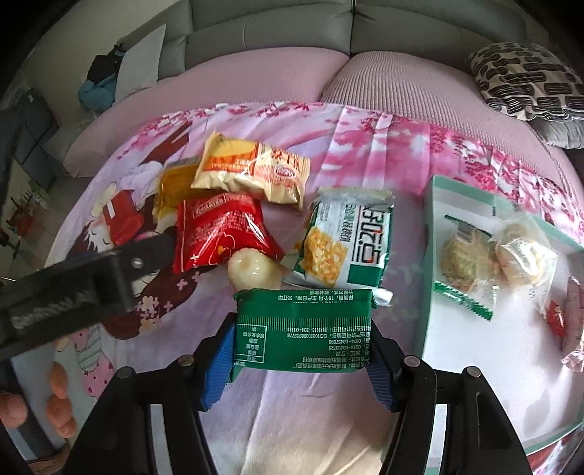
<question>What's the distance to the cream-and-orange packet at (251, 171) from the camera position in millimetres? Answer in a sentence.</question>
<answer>The camera sees the cream-and-orange packet at (251, 171) at a depth of 163 mm.</answer>
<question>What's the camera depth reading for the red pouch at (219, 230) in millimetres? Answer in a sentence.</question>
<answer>From where the picture was taken, the red pouch at (219, 230) is about 146 mm away.</answer>
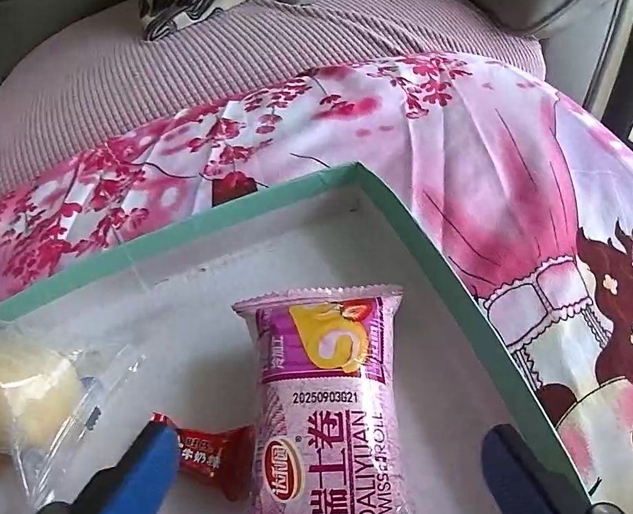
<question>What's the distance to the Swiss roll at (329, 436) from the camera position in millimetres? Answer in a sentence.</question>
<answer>The camera sees the Swiss roll at (329, 436) at a depth of 114 mm.</answer>
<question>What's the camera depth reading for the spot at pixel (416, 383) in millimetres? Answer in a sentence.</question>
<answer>From where the picture was taken, the spot at pixel (416, 383) is about 156 mm away.</answer>
